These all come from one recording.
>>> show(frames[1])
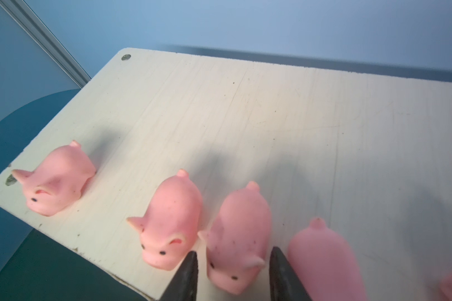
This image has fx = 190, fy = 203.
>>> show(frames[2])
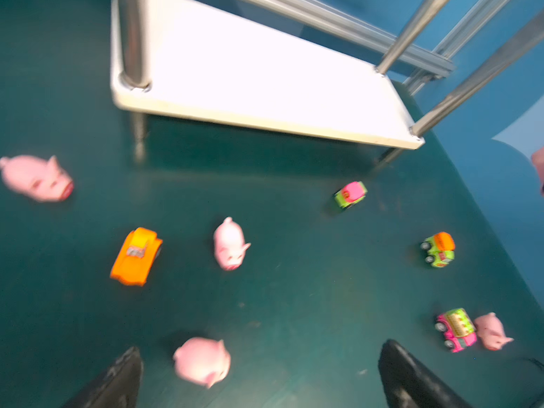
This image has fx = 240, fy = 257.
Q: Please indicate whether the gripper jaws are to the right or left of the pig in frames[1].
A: right
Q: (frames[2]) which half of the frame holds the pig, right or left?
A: left
